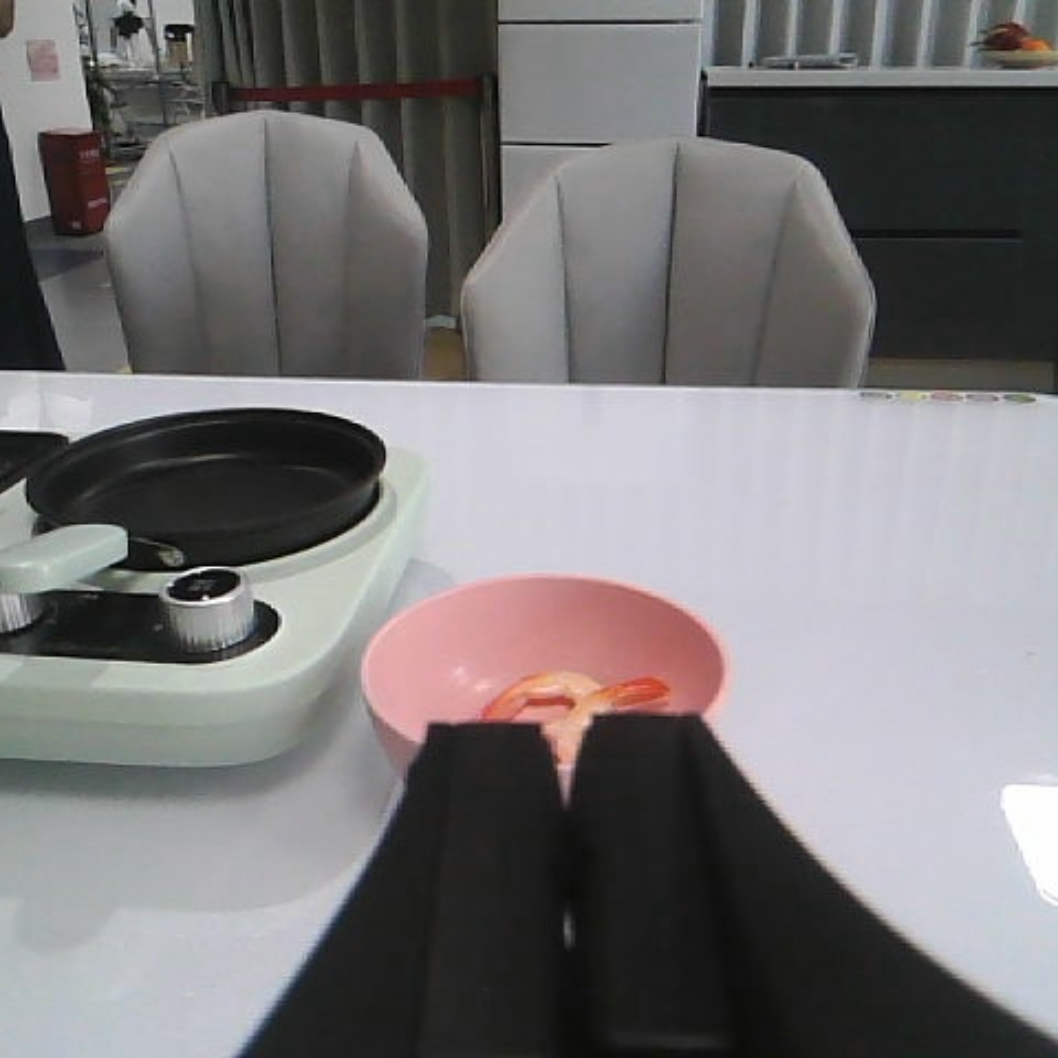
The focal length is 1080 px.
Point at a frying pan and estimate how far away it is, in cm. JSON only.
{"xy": [230, 486], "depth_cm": 55.5}
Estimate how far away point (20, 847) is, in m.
0.387
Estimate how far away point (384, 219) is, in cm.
169.7
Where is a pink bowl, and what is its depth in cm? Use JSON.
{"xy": [470, 640], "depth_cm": 44.0}
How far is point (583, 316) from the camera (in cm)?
134.4
